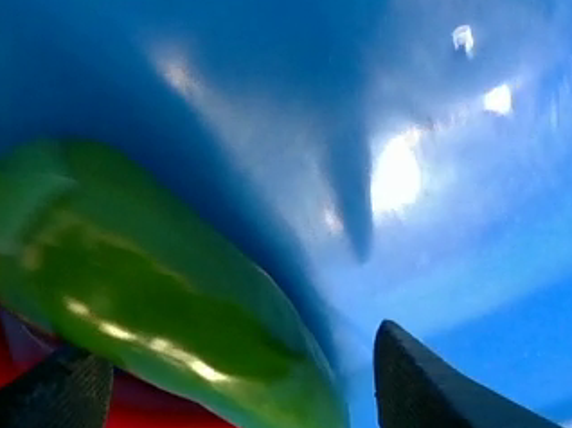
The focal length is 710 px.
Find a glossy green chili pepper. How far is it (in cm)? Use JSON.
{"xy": [76, 238], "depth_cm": 12.0}
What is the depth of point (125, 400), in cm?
16.9
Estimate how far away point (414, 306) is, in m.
0.167
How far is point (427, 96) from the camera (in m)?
0.122
